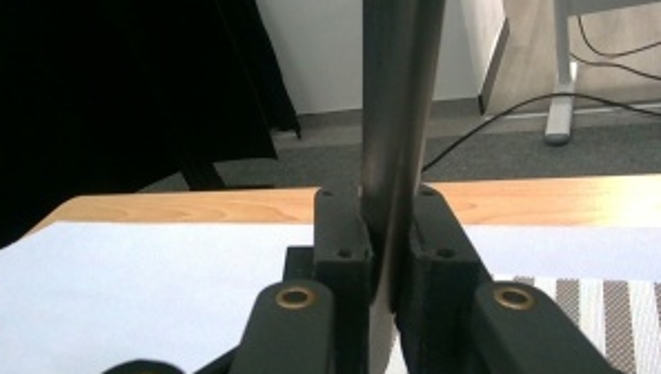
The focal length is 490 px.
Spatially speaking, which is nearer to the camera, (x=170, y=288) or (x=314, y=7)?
(x=170, y=288)

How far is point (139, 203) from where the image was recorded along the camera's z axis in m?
0.558

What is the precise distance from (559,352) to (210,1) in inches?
55.03

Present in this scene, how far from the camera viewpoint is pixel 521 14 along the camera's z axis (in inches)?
94.91

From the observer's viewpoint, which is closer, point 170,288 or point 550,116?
point 170,288

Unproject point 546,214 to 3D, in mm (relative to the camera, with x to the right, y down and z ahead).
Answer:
(151, 20, 337)

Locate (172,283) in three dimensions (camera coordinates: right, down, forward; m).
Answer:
(-0.124, 0.076, 0.379)

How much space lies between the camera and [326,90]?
1.943 meters

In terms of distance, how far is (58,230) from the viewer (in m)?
0.527

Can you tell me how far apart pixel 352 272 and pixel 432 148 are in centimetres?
162.5

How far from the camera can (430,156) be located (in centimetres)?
161.8

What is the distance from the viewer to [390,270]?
3.42 inches

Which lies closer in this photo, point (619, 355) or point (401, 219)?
point (401, 219)

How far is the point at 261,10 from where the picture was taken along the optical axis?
1.818 metres

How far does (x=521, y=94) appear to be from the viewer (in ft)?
5.767

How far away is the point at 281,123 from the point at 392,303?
6.564 ft

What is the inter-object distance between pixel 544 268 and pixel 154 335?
25.8 cm
